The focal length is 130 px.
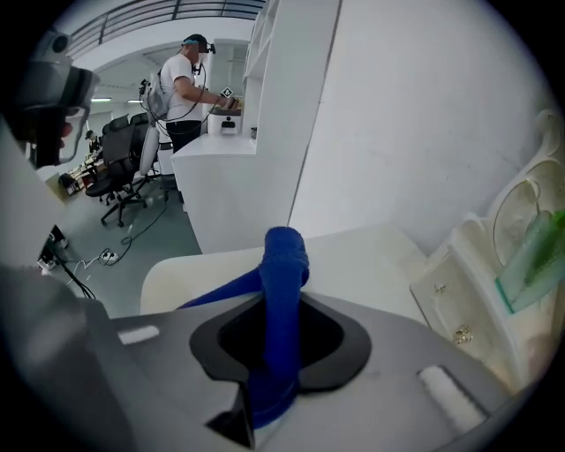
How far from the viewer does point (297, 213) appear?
2.483ft

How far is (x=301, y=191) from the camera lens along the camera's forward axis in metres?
0.701

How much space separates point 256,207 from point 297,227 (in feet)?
0.862

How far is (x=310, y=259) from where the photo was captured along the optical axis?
6.24 inches

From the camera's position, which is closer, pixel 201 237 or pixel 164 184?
pixel 201 237

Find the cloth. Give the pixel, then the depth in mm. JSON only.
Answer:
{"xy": [285, 257], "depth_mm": 95}

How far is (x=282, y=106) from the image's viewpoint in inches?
17.10

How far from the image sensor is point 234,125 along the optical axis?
1372 millimetres

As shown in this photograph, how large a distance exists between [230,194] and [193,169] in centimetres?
20.4

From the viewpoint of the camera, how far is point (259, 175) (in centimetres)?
60.8

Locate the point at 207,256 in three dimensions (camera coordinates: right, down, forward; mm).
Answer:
(-83, 35, 135)

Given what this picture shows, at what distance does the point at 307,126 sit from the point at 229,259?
639 mm

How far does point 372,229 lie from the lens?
0.763 feet

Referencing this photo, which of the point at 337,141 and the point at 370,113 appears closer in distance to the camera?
the point at 370,113

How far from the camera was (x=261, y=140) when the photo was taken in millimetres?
506

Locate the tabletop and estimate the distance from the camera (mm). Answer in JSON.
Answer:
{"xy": [353, 257], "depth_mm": 171}

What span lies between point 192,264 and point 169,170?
6.530 feet

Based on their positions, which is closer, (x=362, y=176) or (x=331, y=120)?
(x=362, y=176)

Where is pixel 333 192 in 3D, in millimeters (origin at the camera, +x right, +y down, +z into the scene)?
(193, -123, 483)
